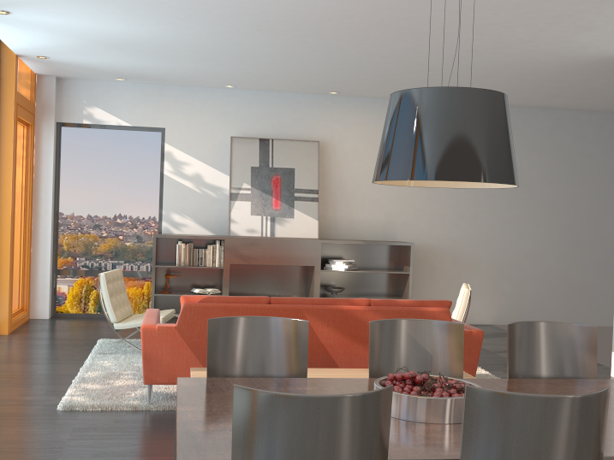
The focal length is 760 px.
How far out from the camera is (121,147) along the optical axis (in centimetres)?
1013

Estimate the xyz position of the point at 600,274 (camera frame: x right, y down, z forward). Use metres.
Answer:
(4.33, 0.65, 11.25)

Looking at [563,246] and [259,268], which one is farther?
[563,246]

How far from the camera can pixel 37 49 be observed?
812 cm

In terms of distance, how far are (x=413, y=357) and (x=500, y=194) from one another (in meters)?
7.63

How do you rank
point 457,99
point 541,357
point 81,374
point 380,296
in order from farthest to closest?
point 380,296 → point 81,374 → point 541,357 → point 457,99

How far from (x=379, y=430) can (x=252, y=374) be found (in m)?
1.49

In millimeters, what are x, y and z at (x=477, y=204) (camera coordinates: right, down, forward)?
(2438, -361, 10905)

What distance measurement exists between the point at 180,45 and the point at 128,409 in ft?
12.7

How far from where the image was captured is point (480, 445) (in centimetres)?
227

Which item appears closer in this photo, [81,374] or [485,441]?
[485,441]

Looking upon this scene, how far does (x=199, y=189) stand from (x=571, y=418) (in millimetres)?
8392

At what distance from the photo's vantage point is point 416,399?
2.80m

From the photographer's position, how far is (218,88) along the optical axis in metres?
10.2

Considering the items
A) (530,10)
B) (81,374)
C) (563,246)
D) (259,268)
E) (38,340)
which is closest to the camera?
(530,10)

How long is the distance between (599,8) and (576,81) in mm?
3103

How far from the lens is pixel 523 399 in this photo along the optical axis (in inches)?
86.8

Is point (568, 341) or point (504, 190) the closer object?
point (568, 341)

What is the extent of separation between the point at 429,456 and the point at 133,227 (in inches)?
325

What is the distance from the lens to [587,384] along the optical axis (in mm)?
3609

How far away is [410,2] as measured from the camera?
19.4ft

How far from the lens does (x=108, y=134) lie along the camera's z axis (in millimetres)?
10090

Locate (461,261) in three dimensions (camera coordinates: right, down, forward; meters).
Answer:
(2.22, 0.45, 10.88)
